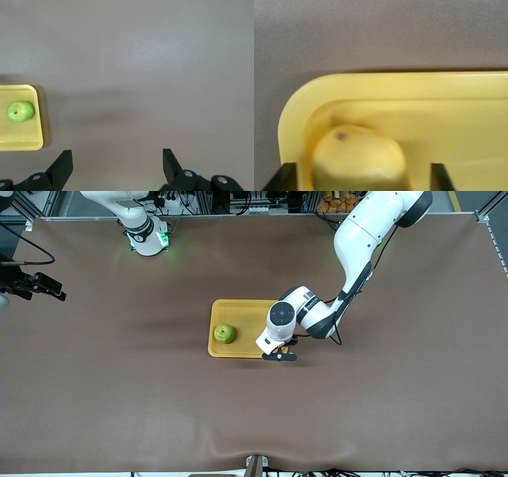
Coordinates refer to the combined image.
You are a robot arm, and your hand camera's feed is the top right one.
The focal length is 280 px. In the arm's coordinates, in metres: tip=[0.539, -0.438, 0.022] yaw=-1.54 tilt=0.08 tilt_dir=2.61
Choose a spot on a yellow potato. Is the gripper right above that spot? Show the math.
Yellow potato: pixel (361, 171)
Where the gripper would land: (363, 186)
Gap right in the image ≈ 0.001 m
Gap up in the image ≈ 0.018 m
Image right, in the arm's axes = (cos(yaw), sin(yaw)) = (cos(-1.54), sin(-1.54)) = (0.031, -1.000)
Image up, in the arm's axes = (-sin(yaw), cos(yaw)) = (1.000, 0.031)
Move = gap right × image right + gap up × image up = 0.001 × (0.031, -1.000) + 0.018 × (1.000, 0.031) = (0.018, 0.000) m
New position = tip + move = (0.539, -0.438) + (0.018, 0.000) = (0.557, -0.438) m
Length of the move = √(0.018² + 0.000²) = 0.018 m
Lined up (within 0.02 m)? 0.018 < 0.02, so yes
